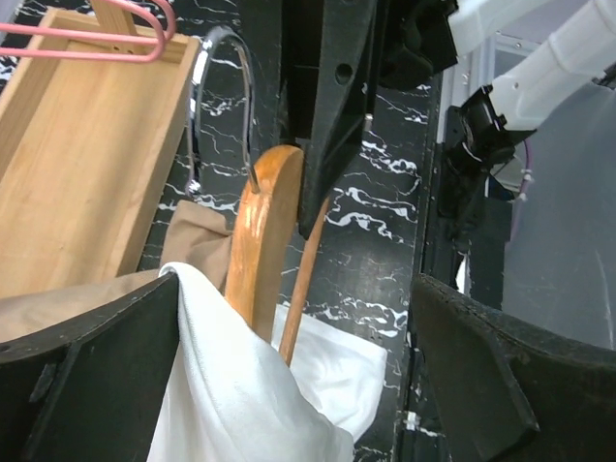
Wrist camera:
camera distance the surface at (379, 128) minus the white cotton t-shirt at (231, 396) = 49.1 centimeters
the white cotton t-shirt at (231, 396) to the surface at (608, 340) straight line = 61.8 centimeters
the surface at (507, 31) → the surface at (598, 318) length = 51.7 centimeters
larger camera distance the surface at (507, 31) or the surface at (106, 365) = the surface at (507, 31)
